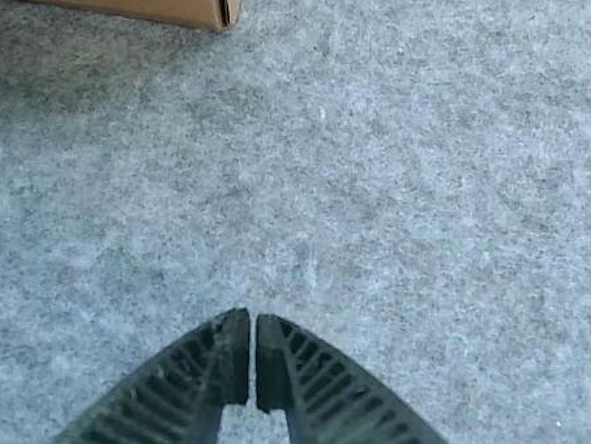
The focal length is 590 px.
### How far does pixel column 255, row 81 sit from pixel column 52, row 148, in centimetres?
roughly 6.3 cm

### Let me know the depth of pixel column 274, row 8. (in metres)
Around 0.194 m.

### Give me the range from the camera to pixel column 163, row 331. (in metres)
It's 0.160 m away.

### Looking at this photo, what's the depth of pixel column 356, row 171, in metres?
About 0.176 m from the camera.

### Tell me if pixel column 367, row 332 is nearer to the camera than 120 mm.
no

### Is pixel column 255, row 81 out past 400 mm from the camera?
no

